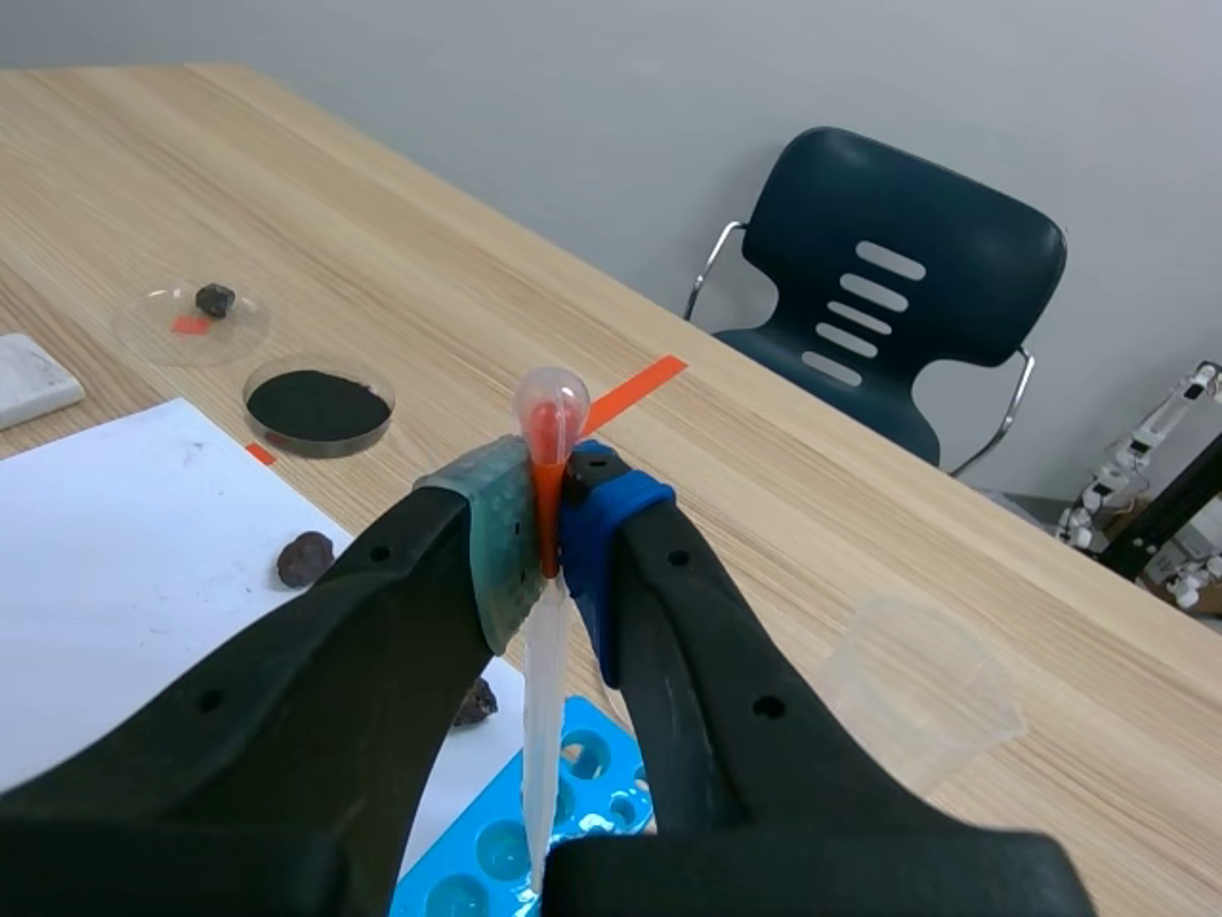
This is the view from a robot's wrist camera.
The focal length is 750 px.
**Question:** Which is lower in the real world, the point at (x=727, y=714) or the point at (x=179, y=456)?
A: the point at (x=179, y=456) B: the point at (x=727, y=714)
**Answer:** A: the point at (x=179, y=456)

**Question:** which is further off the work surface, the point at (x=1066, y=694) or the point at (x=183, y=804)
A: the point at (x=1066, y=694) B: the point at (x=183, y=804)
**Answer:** B: the point at (x=183, y=804)

